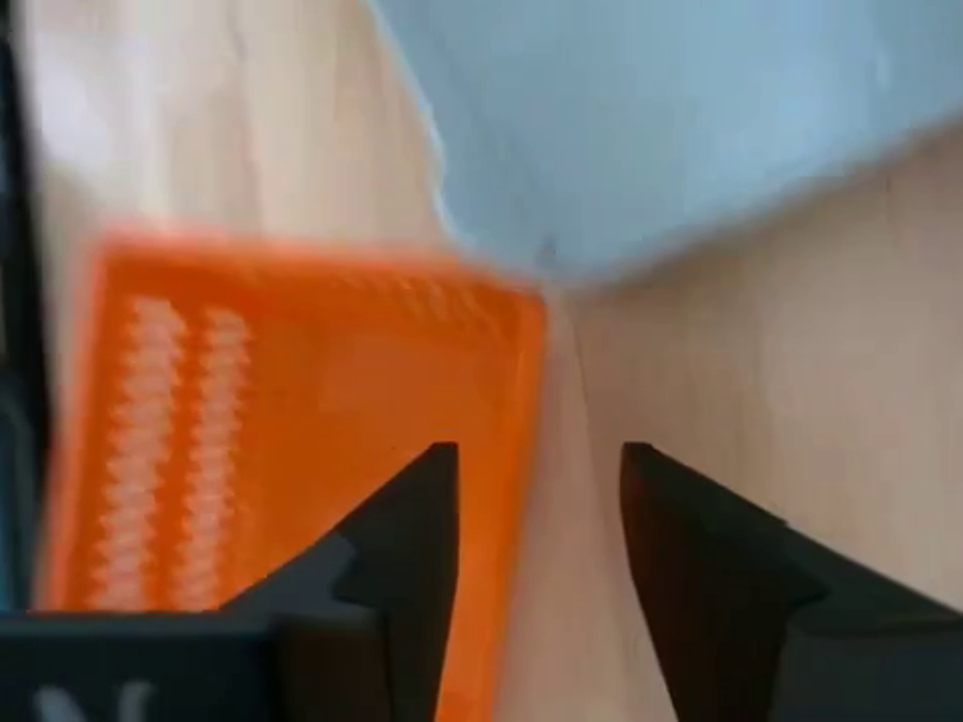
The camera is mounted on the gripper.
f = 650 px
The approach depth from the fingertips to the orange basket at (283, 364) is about 0.09 m.
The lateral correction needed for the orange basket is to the left.
